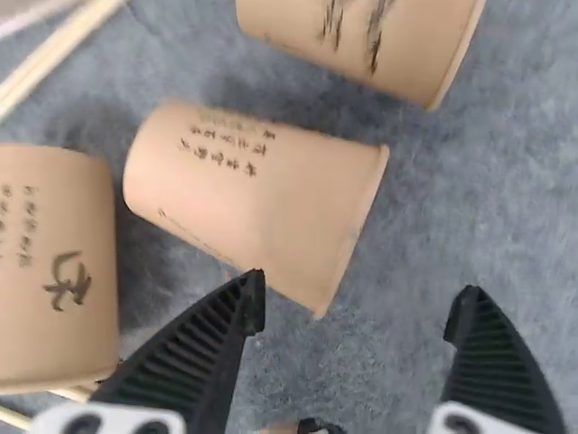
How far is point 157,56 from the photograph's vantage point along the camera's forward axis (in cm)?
20.1

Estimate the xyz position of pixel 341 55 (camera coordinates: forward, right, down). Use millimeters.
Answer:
(156, 17, -62)

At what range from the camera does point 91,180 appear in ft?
0.55

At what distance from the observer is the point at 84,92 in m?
0.20

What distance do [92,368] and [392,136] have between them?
0.16 m

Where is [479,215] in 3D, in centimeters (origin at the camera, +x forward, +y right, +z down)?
(20.3, 9.0, -0.1)

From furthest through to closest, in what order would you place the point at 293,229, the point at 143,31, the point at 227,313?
the point at 143,31 → the point at 293,229 → the point at 227,313

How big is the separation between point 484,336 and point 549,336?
13.9 cm

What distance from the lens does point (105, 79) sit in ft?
0.66

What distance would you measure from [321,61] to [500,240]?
124 millimetres

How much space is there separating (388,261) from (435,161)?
0.06 meters

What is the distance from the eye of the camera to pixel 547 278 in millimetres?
204

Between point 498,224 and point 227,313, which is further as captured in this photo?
point 498,224

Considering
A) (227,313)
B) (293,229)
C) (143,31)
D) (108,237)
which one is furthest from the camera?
(143,31)

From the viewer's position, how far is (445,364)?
0.20 metres

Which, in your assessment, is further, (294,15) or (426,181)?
(426,181)

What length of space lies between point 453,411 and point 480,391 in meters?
0.01

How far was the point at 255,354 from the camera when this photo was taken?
20.4 cm

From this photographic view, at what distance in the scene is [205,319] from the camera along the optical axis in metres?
0.10

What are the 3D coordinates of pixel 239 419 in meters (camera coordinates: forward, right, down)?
(0.205, -0.029, 0.101)

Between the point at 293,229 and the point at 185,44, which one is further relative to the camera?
the point at 185,44

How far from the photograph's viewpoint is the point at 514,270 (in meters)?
0.20
